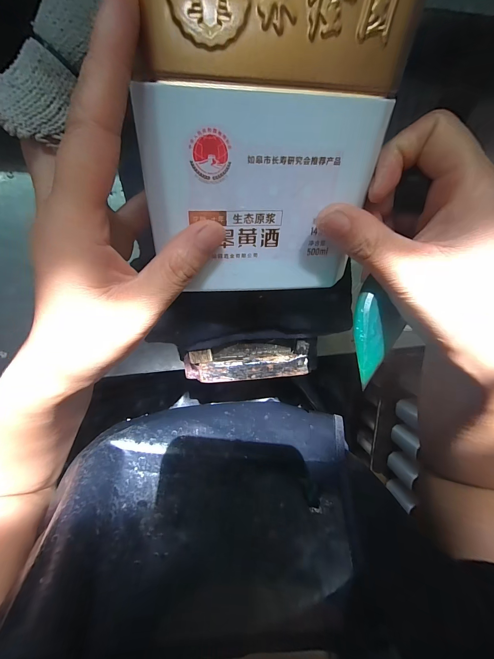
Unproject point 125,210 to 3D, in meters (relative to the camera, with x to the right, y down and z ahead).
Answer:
(-0.071, -0.070, 0.170)

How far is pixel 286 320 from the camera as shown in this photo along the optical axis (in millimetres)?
221

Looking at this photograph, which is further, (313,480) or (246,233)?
(313,480)

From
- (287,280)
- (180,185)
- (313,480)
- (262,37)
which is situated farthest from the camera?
(313,480)

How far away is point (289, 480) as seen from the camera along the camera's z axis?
203mm

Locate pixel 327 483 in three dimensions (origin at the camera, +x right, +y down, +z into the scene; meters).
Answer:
(0.057, 0.109, 0.205)

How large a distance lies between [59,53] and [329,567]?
273mm

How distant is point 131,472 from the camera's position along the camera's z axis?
0.631ft

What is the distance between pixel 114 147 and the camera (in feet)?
0.361

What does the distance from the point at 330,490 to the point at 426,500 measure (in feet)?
0.329

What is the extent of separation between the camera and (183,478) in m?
0.197

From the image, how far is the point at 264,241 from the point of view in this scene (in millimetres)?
150

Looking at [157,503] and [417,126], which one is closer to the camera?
[417,126]

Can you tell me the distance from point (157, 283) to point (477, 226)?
0.471ft

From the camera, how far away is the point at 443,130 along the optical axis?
0.416 ft

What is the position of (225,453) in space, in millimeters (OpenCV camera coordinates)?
(-16, 92, 215)

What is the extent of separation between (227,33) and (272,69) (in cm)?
1.9

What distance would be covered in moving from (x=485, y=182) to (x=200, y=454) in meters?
0.222

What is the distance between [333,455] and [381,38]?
237mm

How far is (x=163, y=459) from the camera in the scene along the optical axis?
0.205 m

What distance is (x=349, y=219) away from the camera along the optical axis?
0.428ft

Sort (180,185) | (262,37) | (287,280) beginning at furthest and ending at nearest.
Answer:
1. (287,280)
2. (180,185)
3. (262,37)
